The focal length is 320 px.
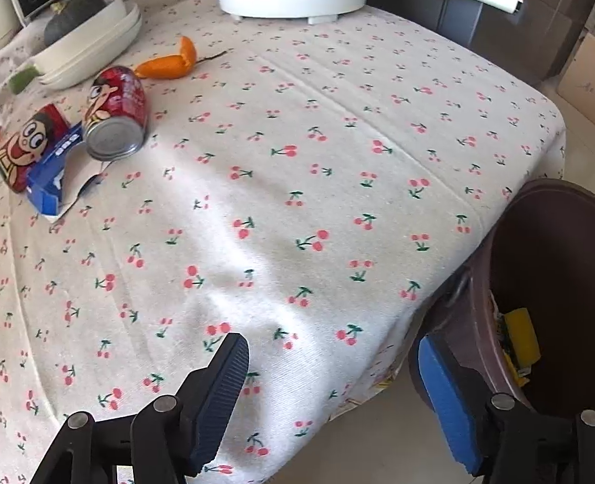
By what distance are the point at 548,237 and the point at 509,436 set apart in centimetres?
34.2

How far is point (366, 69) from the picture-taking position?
27.1 centimetres

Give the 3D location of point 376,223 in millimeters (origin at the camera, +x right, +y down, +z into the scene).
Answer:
(44, -10, 176)

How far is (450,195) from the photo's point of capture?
185 mm

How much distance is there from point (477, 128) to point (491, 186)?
0.068 metres

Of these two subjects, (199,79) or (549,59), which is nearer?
(199,79)

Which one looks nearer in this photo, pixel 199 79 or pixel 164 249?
pixel 164 249

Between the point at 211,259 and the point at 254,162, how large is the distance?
2.73 inches

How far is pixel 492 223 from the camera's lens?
18.6cm

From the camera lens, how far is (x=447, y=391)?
0.079m

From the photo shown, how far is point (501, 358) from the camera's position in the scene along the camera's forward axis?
164mm

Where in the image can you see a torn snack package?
(38, 153)

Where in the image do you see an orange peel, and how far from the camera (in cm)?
(167, 61), 26.2 cm

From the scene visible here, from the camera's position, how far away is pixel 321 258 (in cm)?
16.6

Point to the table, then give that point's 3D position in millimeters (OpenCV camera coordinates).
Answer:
(293, 195), at (-3, -27, 189)

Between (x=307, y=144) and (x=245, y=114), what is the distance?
6.2 centimetres

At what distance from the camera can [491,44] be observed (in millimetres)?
435

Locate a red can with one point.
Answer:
(115, 112)

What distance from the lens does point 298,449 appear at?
15.4cm

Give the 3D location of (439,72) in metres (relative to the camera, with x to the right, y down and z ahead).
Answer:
(0.139, -0.175, 0.273)
